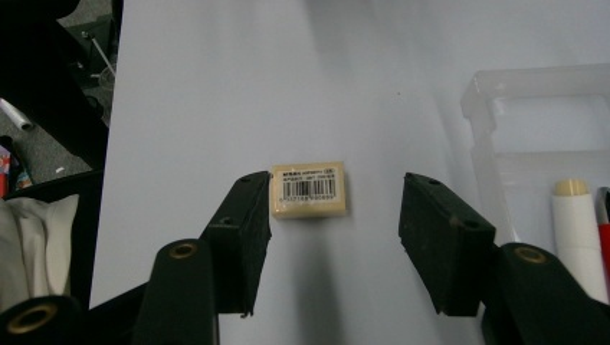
(1) Need to know if the small eraser near column 310, row 189 is further from the camera than the point at column 440, row 71.
Solution: no
(2) Give me the direct distance from the small eraser near column 310, row 189 to the point at column 600, row 212. In cm, please.
Solution: approximately 12.2 cm
(3) How far does the camera sit from the point at column 347, row 285 (cm)?
Solution: approximately 13.2 cm
(4) How far is the point at column 514, row 92 located from the point at column 440, row 71 (cm)?
Solution: approximately 3.7 cm
